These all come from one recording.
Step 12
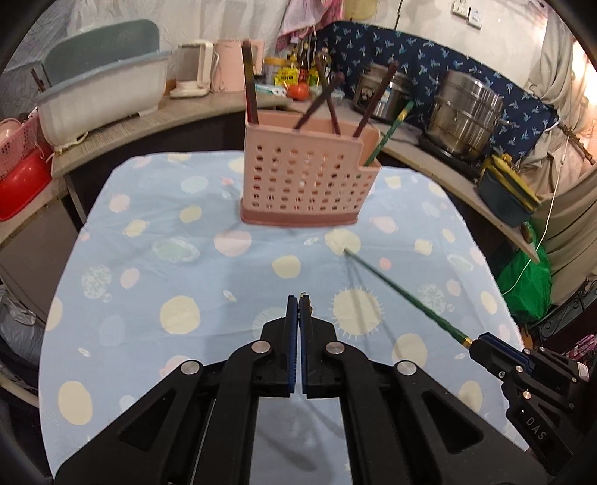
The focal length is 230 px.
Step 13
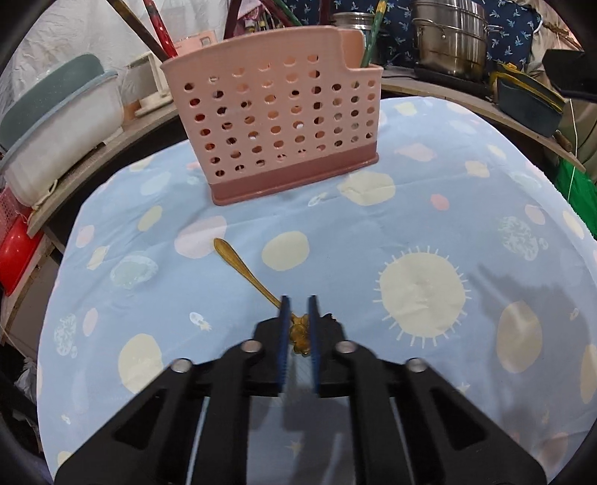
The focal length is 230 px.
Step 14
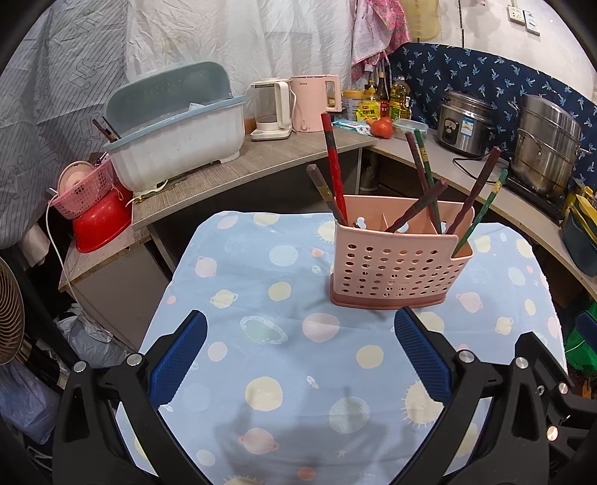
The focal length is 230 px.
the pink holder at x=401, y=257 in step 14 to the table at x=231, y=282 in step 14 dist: 26.0cm
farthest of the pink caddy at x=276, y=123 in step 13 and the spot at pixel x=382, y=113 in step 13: The spot at pixel x=382, y=113 in step 13
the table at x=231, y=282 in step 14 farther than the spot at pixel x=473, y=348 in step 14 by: 12.9cm
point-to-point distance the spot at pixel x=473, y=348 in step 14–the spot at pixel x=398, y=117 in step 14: 106.6cm
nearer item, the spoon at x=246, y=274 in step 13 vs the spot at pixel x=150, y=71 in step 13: The spoon at x=246, y=274 in step 13
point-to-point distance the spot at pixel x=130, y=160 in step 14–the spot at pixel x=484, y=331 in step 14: 79.4cm
